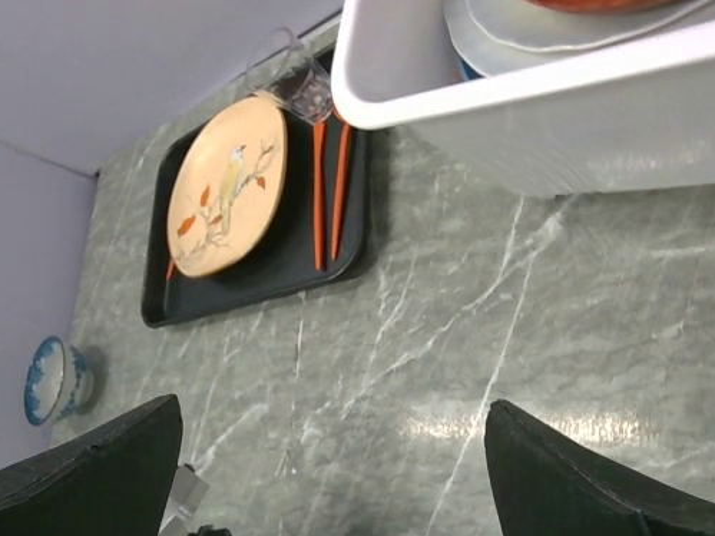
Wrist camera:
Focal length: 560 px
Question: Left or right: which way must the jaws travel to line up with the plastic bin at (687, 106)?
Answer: right

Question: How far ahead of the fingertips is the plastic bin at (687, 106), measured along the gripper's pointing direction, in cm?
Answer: 12.7

